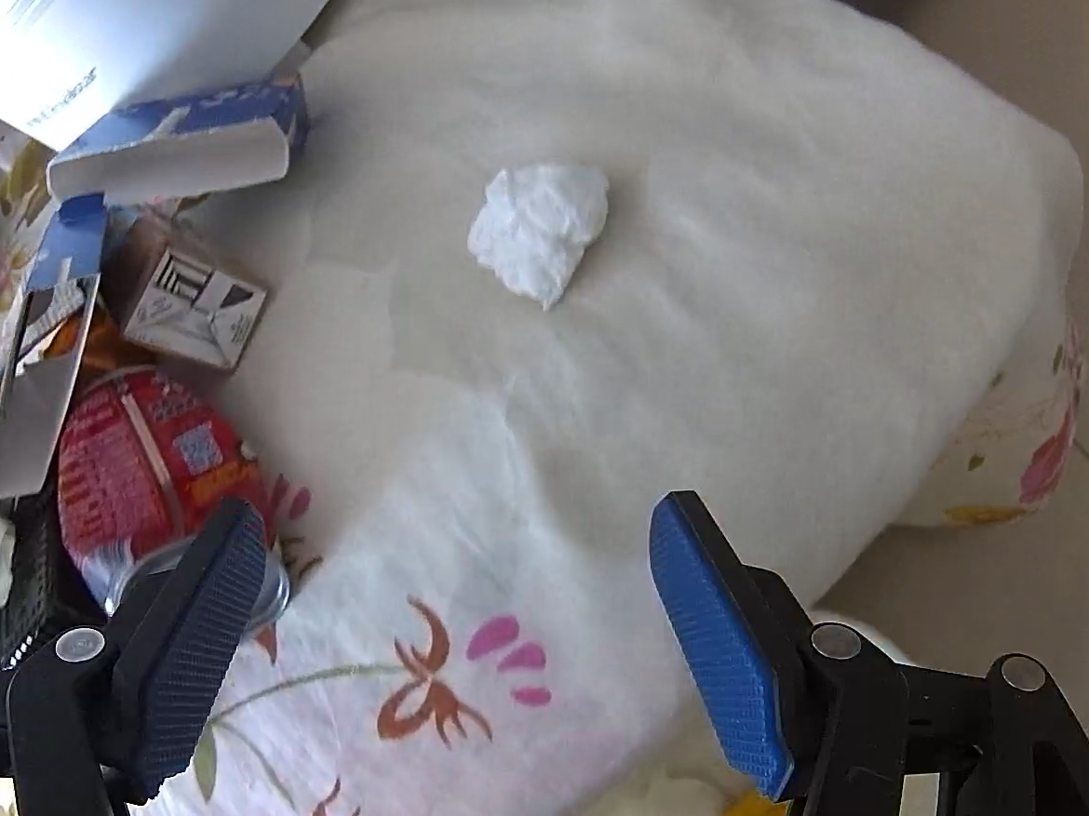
(1) what depth is the tablecloth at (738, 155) at
[m] Format: JSON
Solution: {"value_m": 0.163}
(2) Please give distance of the tablecloth from the white tissue wad at (543, 230). [m] Format: JSON
Solution: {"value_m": 0.054}
(3) Does the white tissue wad fit in 0.02 m of space side to side? Format: JSON
Solution: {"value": false}
